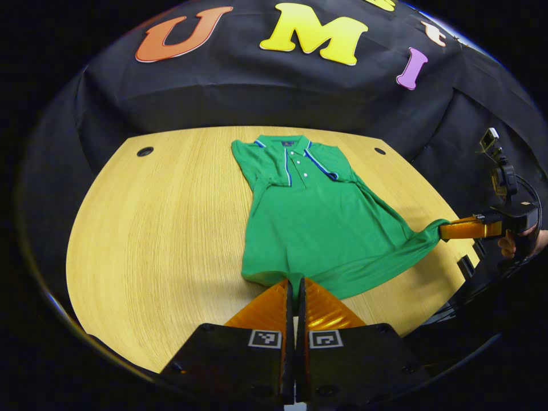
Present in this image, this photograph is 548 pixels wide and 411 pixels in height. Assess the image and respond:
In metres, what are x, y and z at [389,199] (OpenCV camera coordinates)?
(0.281, -0.018, 0.383)

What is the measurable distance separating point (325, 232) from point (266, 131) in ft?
1.50

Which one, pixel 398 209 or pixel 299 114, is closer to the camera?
pixel 398 209

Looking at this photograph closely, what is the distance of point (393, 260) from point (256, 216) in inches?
9.57

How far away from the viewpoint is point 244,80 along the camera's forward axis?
1.436ft

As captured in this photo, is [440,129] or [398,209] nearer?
[398,209]

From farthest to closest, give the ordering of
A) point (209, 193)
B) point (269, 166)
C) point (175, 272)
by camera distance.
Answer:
point (269, 166)
point (209, 193)
point (175, 272)

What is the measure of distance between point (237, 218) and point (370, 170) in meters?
0.41

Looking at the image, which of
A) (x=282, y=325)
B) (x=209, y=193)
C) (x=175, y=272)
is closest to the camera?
(x=282, y=325)

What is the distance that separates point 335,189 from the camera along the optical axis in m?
0.38

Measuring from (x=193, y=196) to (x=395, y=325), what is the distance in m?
0.42

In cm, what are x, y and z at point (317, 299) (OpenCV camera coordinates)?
(2.7, 7.1, 10.2)

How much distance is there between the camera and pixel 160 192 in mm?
318

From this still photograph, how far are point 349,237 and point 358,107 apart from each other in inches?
23.72

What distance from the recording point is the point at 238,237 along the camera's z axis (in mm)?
271

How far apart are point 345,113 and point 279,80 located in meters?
0.30

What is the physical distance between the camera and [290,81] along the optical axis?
464 mm

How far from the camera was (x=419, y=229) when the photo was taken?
0.32 metres

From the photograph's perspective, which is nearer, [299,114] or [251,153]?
[251,153]

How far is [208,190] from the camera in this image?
33.4 cm

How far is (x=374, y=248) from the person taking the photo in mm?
272

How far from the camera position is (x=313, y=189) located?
36.6cm

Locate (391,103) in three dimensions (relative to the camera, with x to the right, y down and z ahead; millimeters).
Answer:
(465, -496, 526)
